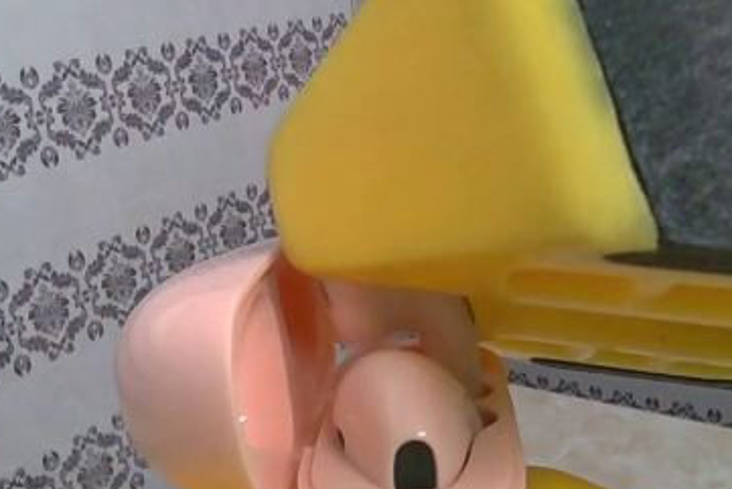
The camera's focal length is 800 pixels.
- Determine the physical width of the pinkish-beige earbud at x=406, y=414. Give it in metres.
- 0.013 metres
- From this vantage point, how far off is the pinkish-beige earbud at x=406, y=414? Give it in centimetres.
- 6.7 centimetres
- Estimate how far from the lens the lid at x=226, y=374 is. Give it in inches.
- 2.5 inches
